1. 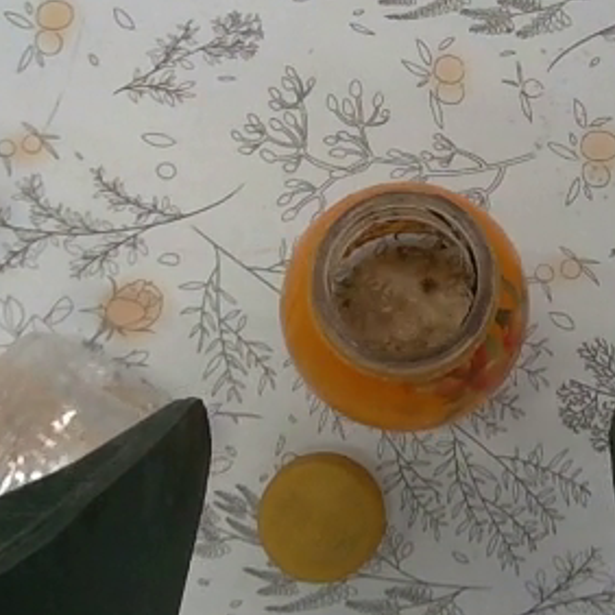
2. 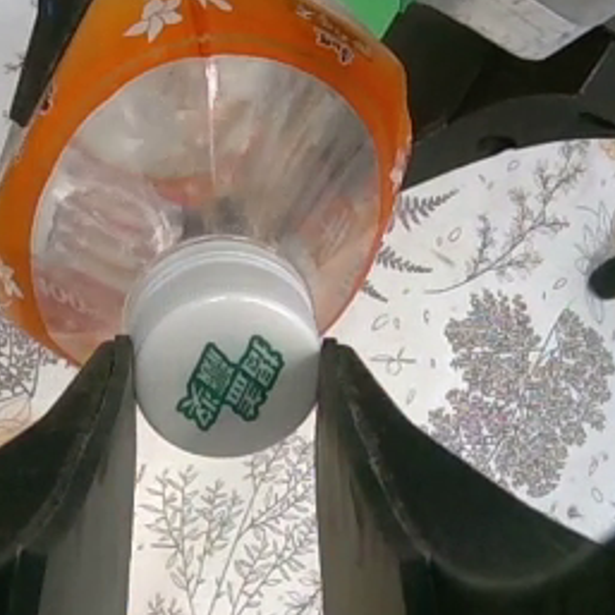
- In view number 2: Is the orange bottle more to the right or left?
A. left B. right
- A. left
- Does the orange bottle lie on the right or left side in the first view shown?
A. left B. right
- B. right
